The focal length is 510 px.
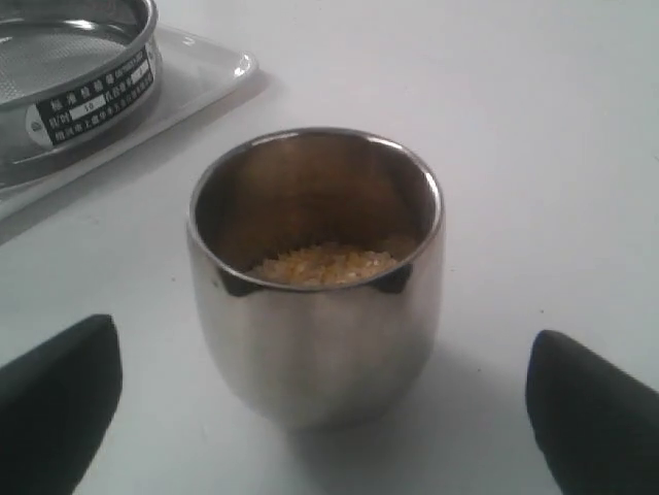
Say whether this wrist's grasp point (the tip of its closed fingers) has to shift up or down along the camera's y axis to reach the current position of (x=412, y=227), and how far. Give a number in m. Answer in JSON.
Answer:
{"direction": "up", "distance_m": 0.031}

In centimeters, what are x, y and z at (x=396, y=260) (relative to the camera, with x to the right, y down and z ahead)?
(2.3, 1.2, 16.9)

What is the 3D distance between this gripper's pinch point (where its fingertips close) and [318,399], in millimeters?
24

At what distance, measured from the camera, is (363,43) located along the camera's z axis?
40.6 centimetres

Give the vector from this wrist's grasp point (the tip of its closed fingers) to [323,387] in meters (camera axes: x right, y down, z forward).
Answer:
(-0.001, 0.011, 0.014)

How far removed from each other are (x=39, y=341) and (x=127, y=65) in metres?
0.157

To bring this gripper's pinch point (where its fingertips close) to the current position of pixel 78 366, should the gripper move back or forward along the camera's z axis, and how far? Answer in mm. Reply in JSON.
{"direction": "back", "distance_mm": 20}

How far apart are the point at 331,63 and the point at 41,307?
10.23 inches

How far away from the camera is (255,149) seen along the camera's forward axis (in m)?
0.156

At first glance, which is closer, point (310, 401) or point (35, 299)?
point (310, 401)

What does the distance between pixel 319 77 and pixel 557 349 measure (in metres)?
0.294

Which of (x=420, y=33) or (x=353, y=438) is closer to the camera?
(x=353, y=438)

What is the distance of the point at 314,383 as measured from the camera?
0.133 m

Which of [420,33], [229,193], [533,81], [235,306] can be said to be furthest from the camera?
[420,33]

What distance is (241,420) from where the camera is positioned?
173mm

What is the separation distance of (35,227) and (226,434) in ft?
0.503

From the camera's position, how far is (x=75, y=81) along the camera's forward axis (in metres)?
0.255

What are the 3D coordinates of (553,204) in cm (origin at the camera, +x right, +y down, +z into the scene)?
(11.1, -1.0, 25.3)

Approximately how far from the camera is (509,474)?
6.21 inches

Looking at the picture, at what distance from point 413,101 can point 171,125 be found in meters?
0.155

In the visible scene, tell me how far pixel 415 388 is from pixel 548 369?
76 millimetres

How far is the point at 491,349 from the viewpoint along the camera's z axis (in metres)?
0.191

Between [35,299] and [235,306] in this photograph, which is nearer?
[235,306]

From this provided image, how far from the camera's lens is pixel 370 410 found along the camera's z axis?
150mm

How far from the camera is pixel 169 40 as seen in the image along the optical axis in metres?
0.409

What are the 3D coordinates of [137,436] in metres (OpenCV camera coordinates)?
(-0.064, 0.070, 0.170)

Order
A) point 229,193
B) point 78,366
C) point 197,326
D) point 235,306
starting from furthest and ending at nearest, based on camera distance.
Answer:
point 197,326
point 229,193
point 235,306
point 78,366
